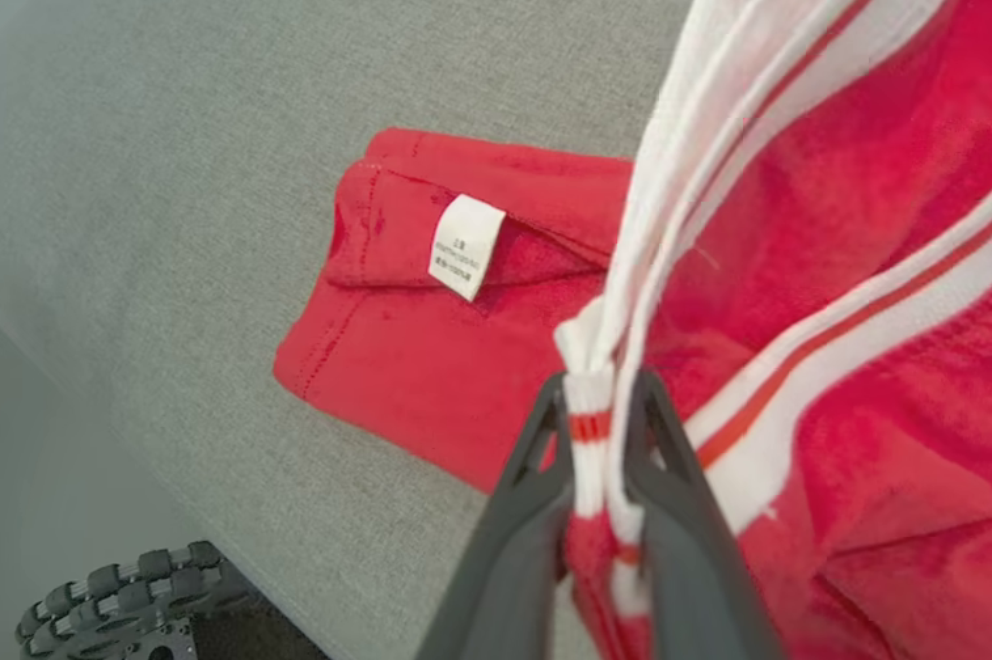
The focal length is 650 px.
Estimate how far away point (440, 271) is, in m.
0.220
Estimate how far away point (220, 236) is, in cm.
29.0
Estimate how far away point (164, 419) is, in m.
0.285
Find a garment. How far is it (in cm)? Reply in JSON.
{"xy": [916, 326], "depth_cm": 14.0}
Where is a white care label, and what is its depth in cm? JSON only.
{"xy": [465, 246], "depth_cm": 21.2}
